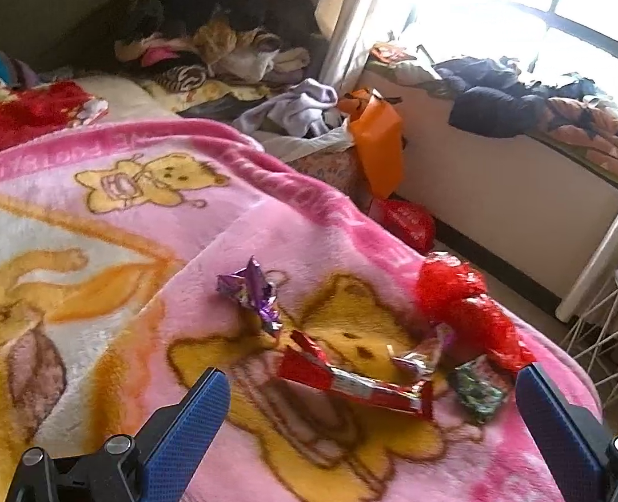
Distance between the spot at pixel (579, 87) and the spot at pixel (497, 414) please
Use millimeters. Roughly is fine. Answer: Around 1531 mm.
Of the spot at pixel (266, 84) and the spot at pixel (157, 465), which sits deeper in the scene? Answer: The spot at pixel (266, 84).
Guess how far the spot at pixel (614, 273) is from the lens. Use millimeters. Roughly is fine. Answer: Around 814 mm.
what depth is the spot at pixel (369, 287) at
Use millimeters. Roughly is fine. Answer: Around 328 mm.
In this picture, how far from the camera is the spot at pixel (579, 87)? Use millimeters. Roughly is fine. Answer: Around 1047 mm.
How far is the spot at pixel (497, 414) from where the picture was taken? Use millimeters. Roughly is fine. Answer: Around 230 mm.
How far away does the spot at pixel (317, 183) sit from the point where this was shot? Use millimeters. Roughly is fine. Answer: Around 480 mm.
